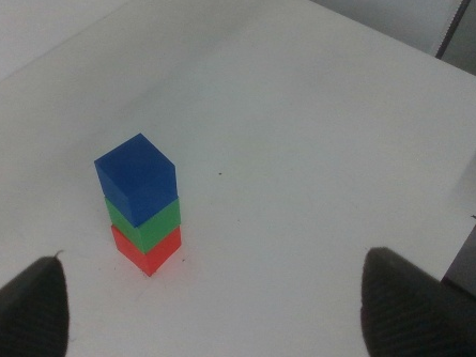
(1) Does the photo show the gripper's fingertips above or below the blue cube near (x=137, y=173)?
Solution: Below
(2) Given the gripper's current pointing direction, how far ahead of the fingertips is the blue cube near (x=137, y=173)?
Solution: 286 millimetres
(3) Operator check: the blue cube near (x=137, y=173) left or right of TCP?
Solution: Left
